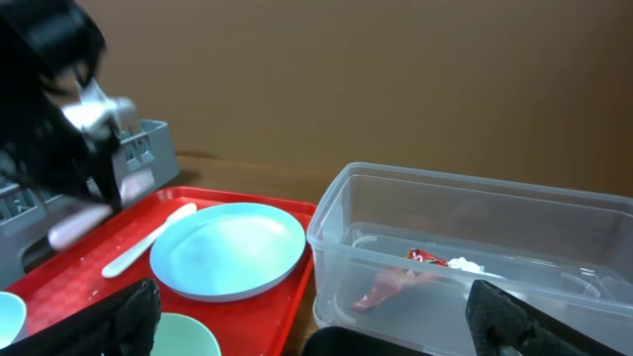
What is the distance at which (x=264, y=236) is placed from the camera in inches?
16.78

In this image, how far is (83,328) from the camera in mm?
65

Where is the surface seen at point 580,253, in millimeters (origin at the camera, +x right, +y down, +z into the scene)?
(303, 88, 361)

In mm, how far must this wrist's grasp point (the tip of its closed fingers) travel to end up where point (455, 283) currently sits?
177

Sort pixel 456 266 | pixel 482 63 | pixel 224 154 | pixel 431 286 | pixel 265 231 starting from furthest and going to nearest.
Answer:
1. pixel 224 154
2. pixel 482 63
3. pixel 265 231
4. pixel 456 266
5. pixel 431 286

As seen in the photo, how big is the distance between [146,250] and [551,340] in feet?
1.415

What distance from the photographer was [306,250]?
401 mm

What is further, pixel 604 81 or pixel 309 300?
pixel 604 81

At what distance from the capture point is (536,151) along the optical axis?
52.5 cm

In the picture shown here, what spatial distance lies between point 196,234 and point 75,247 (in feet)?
0.461

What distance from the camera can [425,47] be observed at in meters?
0.506

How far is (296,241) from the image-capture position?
0.402 metres

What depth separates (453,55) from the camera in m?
0.500

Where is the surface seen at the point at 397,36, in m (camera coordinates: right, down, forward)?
(0.133, -0.225, 0.510)

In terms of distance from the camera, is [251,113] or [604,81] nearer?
[604,81]

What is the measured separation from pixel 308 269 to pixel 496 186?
23.5 cm

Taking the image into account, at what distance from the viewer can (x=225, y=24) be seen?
0.579 metres

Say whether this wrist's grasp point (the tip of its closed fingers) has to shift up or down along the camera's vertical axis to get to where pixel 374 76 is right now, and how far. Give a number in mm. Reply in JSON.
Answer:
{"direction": "up", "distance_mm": 205}

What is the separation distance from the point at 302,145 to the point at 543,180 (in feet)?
1.411

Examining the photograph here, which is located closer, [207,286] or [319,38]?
[207,286]

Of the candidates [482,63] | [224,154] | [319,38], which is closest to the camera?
[482,63]

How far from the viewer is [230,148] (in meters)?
0.686

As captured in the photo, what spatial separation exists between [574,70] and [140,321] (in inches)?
23.82

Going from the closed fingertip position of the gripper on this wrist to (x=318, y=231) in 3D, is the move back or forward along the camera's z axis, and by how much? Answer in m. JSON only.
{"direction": "forward", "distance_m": 0.202}

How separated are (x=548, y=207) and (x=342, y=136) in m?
0.344

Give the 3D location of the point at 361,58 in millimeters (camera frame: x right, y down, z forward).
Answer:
(81, -199, 540)

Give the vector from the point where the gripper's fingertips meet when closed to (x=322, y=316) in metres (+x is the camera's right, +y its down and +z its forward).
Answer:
(0.009, 0.101, 0.216)
